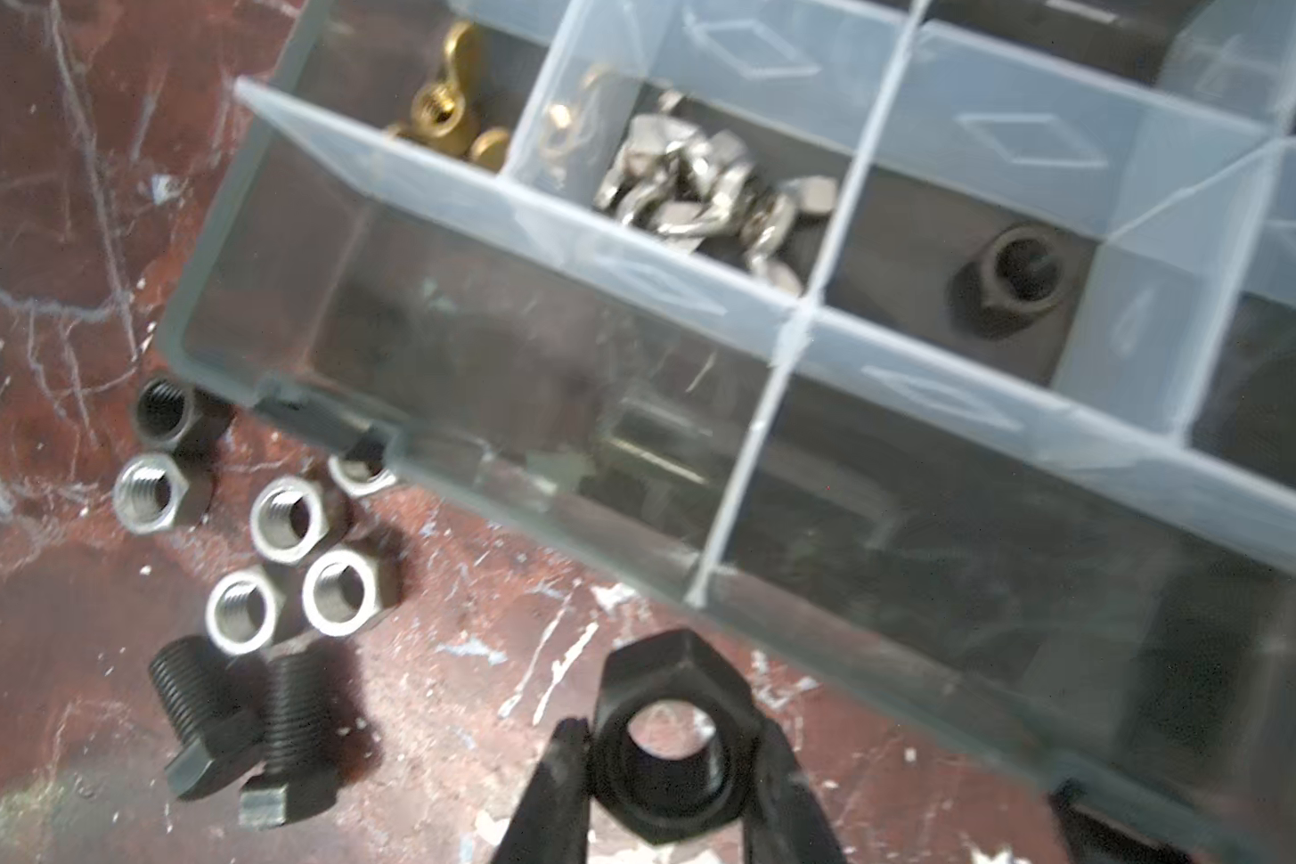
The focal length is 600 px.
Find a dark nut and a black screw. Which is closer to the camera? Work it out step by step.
Dark nut: pixel (672, 800), depth ≈ 7.6 cm
Black screw: pixel (220, 729), depth ≈ 17.0 cm
Comparison: 7.6 < 17.0
Closer: dark nut
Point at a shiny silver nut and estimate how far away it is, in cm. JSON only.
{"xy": [160, 495], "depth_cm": 20.1}
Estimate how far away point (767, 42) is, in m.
0.152
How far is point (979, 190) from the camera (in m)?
0.174
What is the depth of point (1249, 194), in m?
0.119
